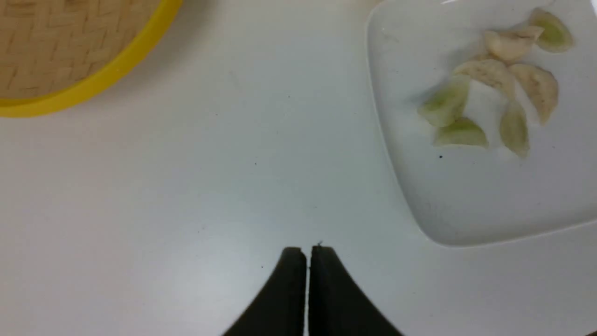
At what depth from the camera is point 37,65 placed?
348mm

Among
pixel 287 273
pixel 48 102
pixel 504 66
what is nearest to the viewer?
pixel 287 273

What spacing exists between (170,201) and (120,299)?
97mm

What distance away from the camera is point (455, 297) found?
370 millimetres

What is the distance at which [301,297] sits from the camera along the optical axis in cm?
8.9

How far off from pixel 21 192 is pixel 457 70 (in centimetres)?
41.0

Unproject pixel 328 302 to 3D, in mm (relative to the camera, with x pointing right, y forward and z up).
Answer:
(6, 86, -26)

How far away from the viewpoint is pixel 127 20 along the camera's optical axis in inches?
13.92

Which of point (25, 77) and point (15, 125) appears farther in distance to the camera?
point (15, 125)

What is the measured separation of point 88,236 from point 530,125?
1.338 ft

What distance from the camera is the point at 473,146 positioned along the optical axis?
0.372 meters

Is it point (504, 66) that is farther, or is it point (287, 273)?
point (504, 66)

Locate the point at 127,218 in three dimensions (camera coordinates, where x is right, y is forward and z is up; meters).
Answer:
(-0.157, 0.385, -0.041)

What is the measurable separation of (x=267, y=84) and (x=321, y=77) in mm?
51

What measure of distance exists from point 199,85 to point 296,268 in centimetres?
32.8

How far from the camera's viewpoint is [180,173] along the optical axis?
38.8cm

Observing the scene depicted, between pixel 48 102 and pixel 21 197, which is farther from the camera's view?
pixel 21 197

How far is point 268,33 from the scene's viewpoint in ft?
1.315

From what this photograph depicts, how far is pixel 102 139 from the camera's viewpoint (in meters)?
0.392

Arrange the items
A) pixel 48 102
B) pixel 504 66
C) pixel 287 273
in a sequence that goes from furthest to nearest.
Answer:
pixel 504 66
pixel 48 102
pixel 287 273

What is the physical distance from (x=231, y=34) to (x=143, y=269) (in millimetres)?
232

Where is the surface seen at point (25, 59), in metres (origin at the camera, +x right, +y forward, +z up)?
(-0.228, 0.350, 0.095)

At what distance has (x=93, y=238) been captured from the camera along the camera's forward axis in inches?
15.09
